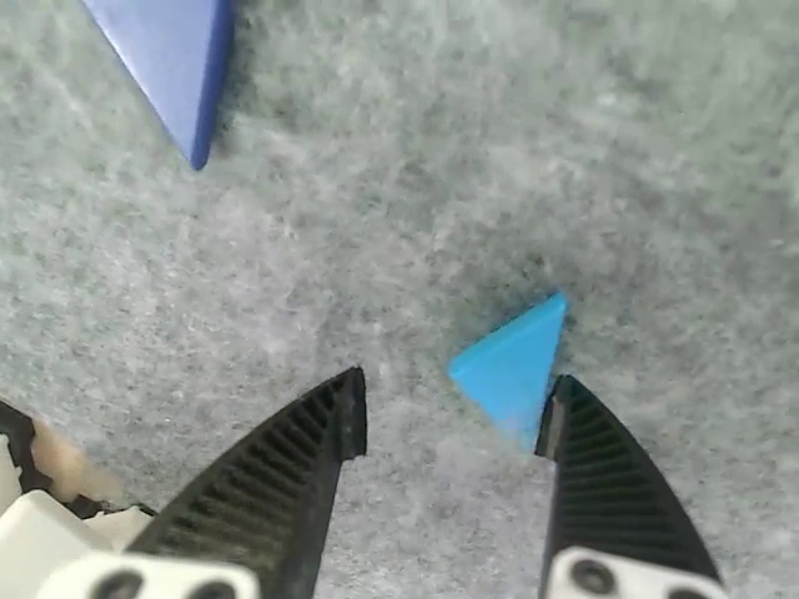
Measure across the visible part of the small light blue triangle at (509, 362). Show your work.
Physical span: about 2.2 cm
Opposite edges: (463, 351), (551, 373)
Apparent span = sqrt((551 - 463)^2 + (373 - 351)^2) = 91 px
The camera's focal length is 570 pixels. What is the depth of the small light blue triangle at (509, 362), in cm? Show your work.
Distance = focal length * physical span / apparent span = 570 * 2.2 / 91 = 13.8 cm
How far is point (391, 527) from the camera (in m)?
0.185
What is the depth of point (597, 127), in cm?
12.1
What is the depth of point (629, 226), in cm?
13.0
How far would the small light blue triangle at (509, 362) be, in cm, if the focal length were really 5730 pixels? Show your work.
Distance = focal length * physical span / apparent span = 5730 * 2.2 / 91 = 138.5 cm
